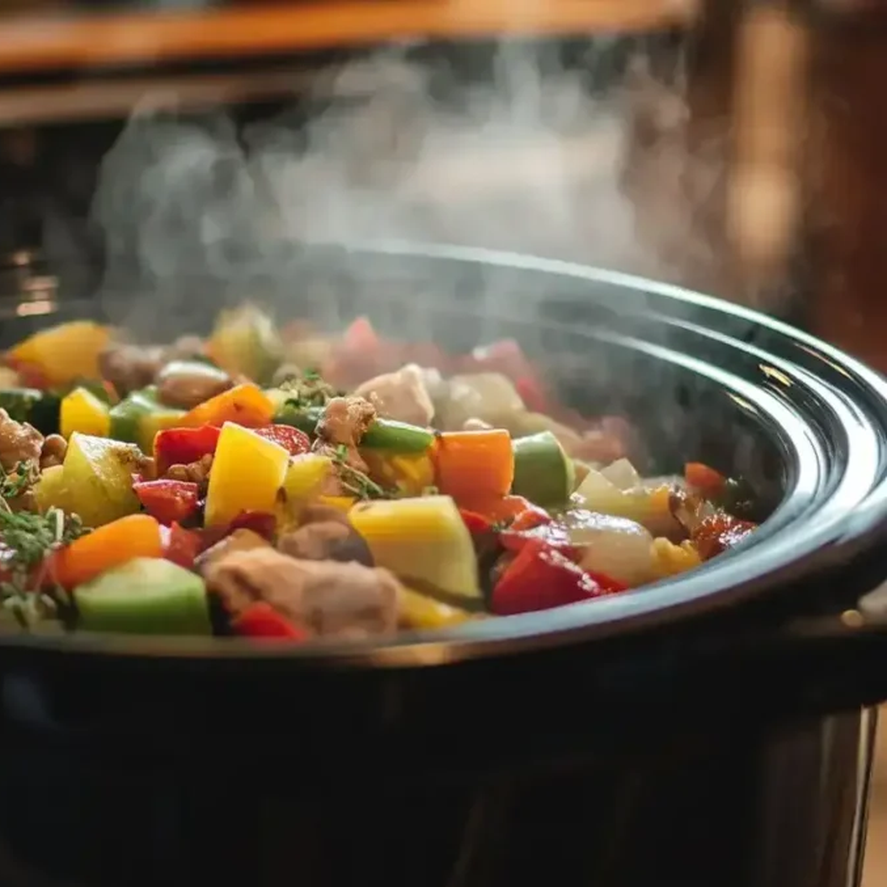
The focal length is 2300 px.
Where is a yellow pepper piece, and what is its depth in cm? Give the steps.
Position in the image: (421, 543)
Edges: (358, 503), (481, 588)
Size in the image = sqrt((481 - 358)**2 + (588 - 503)**2) = 150 px
True size ~ 3.4 cm
Depth = focal length * true size / size in the image = 2300 * 3.4 / 150 = 52.1 cm
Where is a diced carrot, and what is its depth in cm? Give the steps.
Position in the image: (108, 549)
Edges: (53, 571), (159, 527)
Size in the image = sqrt((159 - 53)**2 + (571 - 527)**2) = 115 px
True size ~ 2.5 cm
Depth = focal length * true size / size in the image = 2300 * 2.5 / 115 = 50.0 cm
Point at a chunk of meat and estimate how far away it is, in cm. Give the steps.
Position in the image: (309, 592)
Edges: (203, 570), (397, 609)
Size in the image = sqrt((397 - 203)**2 + (609 - 570)**2) = 198 px
True size ~ 4.1 cm
Depth = focal length * true size / size in the image = 2300 * 4.1 / 198 = 47.6 cm
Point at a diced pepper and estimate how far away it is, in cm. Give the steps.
Position in the image: (144, 600)
Edges: (75, 599), (206, 602)
Size in the image = sqrt((206 - 75)**2 + (602 - 599)**2) = 131 px
True size ~ 2.7 cm
Depth = focal length * true size / size in the image = 2300 * 2.7 / 131 = 47.4 cm
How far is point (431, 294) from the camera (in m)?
0.682
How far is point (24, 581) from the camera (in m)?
0.499
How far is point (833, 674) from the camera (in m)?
0.437
